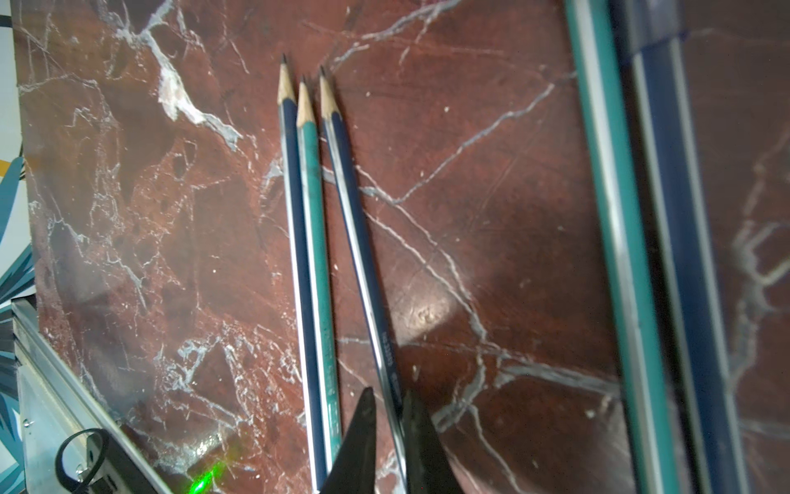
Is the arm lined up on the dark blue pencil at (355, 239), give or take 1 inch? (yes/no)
no
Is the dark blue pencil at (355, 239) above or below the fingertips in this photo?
above
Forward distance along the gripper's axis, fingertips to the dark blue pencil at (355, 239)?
1.0 inches
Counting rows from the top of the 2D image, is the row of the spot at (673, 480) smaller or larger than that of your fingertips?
larger
